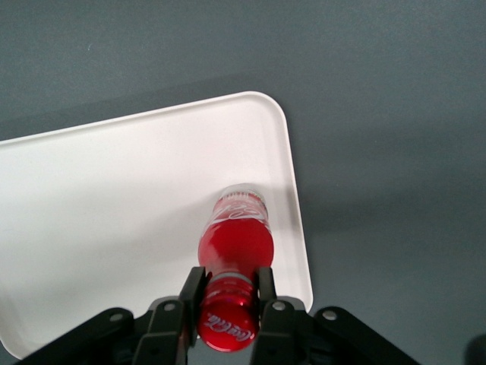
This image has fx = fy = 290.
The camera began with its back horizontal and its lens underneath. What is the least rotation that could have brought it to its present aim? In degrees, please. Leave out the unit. 16
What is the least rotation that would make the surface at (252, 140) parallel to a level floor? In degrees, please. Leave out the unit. 1
